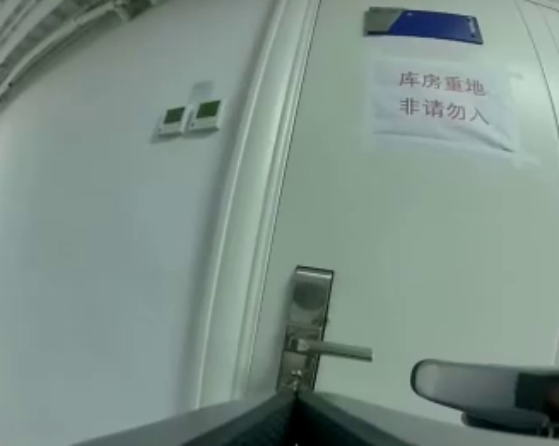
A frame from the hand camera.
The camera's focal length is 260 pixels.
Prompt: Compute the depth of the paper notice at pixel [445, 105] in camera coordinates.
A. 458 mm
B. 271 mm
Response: A

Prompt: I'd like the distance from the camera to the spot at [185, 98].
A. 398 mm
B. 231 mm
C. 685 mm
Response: C

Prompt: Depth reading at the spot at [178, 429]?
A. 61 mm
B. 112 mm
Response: A

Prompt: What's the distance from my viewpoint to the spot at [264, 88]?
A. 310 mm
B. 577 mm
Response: B

